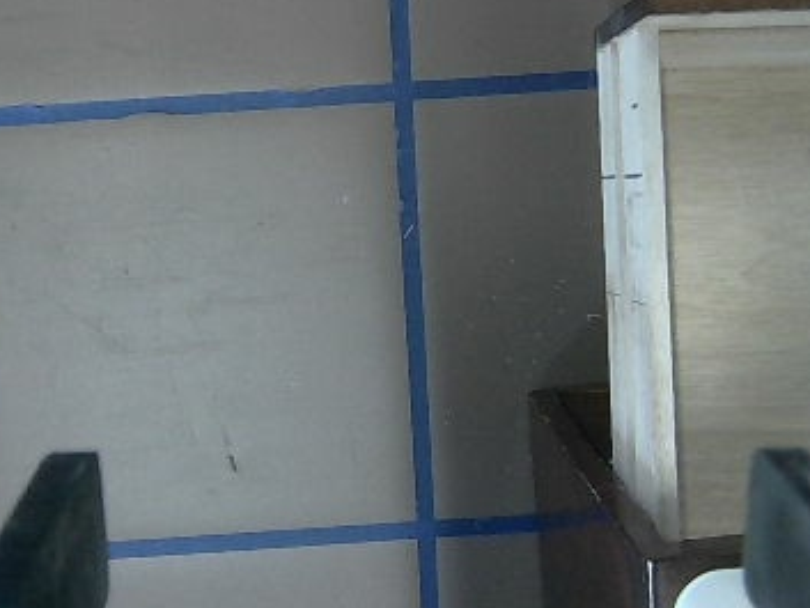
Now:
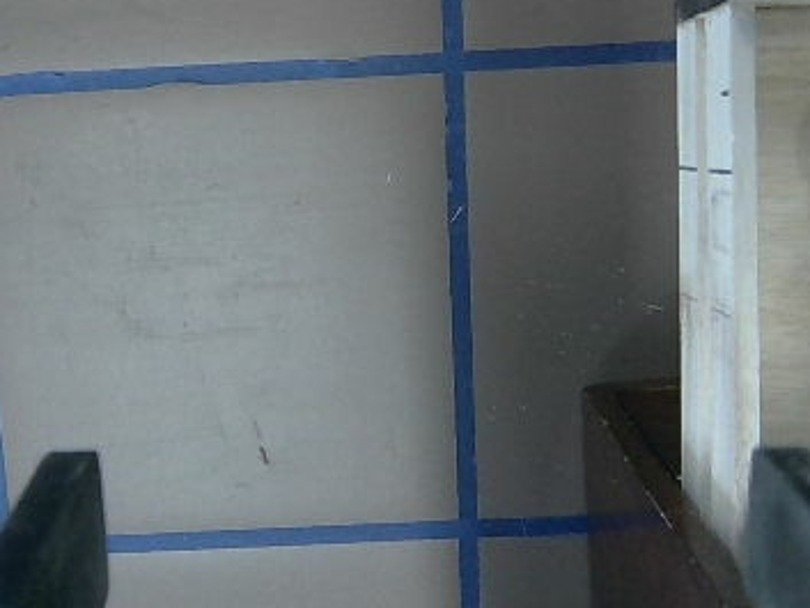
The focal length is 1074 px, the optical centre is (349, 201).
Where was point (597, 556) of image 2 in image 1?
[548, 553]
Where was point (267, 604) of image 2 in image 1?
[237, 606]
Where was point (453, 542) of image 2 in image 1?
[411, 543]
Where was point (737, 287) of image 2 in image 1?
[650, 278]
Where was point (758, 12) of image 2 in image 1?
[661, 34]
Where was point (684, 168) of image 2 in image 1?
[606, 177]
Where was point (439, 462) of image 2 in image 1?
[397, 466]
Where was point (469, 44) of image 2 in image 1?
[416, 75]
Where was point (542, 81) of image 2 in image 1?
[485, 108]
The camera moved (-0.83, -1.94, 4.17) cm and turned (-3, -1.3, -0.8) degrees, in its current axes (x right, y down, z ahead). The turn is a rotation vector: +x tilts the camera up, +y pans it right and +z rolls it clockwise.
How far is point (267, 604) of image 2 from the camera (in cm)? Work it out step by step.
Same point in image 1: (237, 606)
Lens distortion: small
With the camera's turn undone = (237, 606) rotated by (3, 1.3, 0.8) degrees = (258, 541)
Parallax in y = 541 - 604 = -63 px
Pixels from centre = 541 - 201 = 340 px
Depth = (focal length * move down - pixels from centre * move ahead) / parallax = (1074 * (-1.94) - 340 * 4.17) / (-63) = (-2083.56 - 1417.8) / (-63) = -3501.36 / (-63) = 55.6 cm
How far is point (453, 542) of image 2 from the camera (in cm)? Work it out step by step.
Same point in image 1: (411, 543)
Lens distortion: small
With the camera's turn undone = (411, 543) rotated by (3, 1.3, 0.8) degrees = (430, 483)
Parallax in y = 483 - 542 = -59 px
Pixels from centre = 483 - 201 = 282 px
Depth = (focal length * move down - pixels from centre * move ahead) / parallax = (1074 * (-1.94) - 282 * 4.17) / (-59) = (-2083.56 - 1175.94) / (-59) = -3259.5 / (-59) = 55.2 cm
